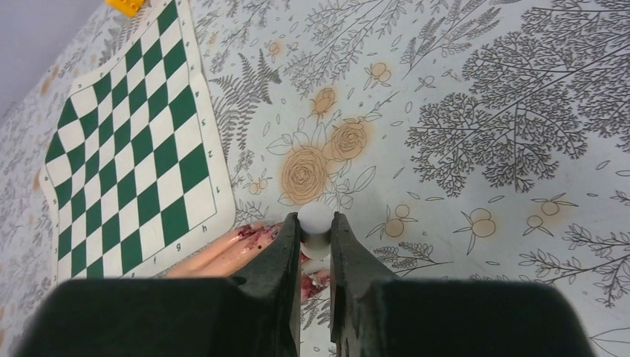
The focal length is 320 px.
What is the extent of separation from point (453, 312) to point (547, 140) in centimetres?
16.5

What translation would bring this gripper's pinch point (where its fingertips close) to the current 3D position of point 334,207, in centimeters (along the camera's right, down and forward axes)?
(1.2, -0.2, 6.5)

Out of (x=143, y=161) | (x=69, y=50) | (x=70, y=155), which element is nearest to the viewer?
(x=143, y=161)

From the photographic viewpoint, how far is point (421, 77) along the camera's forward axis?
7.88 inches

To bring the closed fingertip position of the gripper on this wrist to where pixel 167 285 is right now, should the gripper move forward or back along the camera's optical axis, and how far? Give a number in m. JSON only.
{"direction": "back", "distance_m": 0.115}

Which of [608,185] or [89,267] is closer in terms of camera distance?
[608,185]

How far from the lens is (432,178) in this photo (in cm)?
18.4

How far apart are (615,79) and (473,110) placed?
6.0cm

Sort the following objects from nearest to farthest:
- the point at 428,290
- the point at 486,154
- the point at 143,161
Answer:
the point at 428,290
the point at 486,154
the point at 143,161

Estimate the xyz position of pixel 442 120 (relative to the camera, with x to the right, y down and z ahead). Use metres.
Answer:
(0.073, -0.036, 0.188)

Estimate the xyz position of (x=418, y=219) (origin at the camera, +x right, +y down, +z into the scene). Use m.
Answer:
(0.058, 0.022, 0.184)

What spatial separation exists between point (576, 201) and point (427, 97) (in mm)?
94

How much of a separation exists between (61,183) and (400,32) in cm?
50.2

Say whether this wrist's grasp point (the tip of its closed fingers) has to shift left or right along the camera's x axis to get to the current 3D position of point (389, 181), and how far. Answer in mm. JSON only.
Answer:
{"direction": "right", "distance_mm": 45}

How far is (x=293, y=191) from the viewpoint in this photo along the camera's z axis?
0.236 metres

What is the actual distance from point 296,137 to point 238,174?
0.205ft

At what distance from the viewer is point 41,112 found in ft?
1.929

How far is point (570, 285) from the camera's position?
0.465 ft

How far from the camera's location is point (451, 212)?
175 mm

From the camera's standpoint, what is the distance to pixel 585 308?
138mm

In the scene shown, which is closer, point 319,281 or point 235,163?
point 319,281

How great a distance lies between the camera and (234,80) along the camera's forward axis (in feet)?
0.982

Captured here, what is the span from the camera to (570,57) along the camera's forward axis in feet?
0.524

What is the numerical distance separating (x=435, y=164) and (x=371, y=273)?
4.84 inches

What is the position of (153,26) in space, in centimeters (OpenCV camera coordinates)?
(-21.3, -20.2, 41.2)

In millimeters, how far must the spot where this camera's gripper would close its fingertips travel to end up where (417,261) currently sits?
69

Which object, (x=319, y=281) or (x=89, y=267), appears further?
(x=89, y=267)
